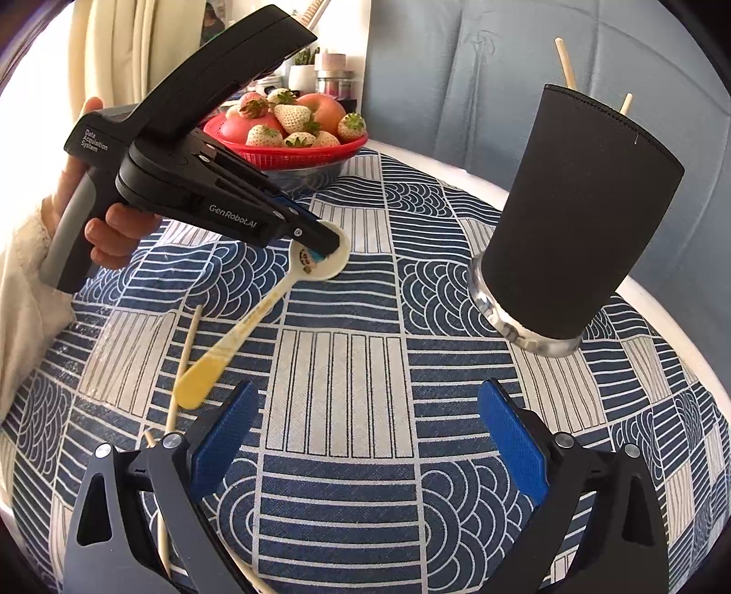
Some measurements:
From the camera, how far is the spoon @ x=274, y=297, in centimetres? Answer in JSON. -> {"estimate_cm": 17.9}
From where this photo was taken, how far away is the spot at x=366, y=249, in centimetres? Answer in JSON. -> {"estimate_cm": 22.2}
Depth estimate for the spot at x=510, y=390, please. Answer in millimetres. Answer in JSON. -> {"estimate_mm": 148}
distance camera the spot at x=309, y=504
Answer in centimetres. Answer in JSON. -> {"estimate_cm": 10.0}
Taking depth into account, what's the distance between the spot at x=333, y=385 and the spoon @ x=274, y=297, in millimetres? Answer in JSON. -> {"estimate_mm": 73}
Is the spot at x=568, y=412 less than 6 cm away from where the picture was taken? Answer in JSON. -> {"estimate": false}
